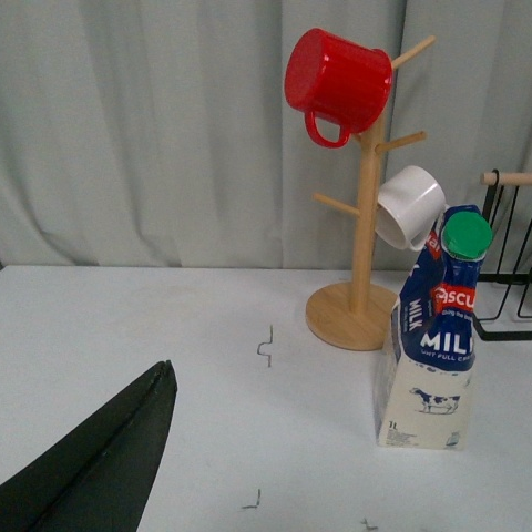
[request] I want to point straight at the cup at (338, 80). In my camera view, up or down?
[reply] up
[request] how far till the fingertips are even with the cup at (338, 80)
(Unit: centimetres)
[reply] approx. 30.7 centimeters
